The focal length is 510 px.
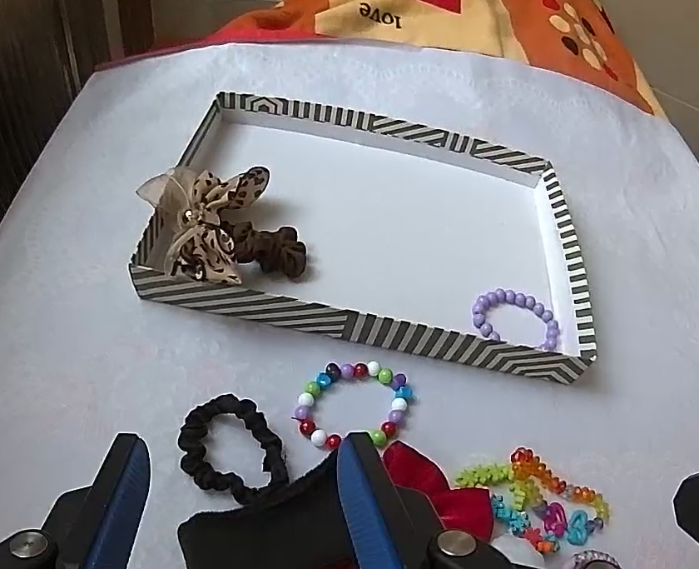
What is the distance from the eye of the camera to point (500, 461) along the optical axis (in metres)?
0.309

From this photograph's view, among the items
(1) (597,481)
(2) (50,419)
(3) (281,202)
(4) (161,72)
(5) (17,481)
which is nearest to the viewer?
(5) (17,481)

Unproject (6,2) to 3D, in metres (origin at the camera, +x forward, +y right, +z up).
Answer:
(0.424, -0.370, 0.338)

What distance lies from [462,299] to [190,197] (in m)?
0.216

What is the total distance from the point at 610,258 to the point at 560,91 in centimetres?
22.0

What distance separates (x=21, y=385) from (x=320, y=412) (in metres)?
0.196

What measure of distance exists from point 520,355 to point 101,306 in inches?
11.43

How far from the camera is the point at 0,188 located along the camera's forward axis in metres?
0.497

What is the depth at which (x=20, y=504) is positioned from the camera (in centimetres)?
22.8

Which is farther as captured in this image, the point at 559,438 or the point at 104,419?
the point at 559,438

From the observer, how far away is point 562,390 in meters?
0.354

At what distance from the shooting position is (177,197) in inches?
13.75

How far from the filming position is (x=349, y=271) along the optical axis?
387 millimetres

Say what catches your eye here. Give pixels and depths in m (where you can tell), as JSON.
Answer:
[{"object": "black scrunchie", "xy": [232, 442], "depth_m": 0.285}, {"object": "black band", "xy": [266, 546]}, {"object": "multicolour bead bracelet", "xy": [357, 405]}, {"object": "leopard bow scrunchie", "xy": [212, 230], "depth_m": 0.322}, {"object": "striped tray", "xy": [286, 321], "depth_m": 0.337}, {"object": "purple bead bracelet", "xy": [515, 314]}]

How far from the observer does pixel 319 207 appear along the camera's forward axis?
1.394 feet

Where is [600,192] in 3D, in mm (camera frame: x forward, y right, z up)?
(528, 289, 105)

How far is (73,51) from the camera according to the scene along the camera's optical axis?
0.622m

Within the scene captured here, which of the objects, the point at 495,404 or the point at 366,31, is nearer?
the point at 495,404
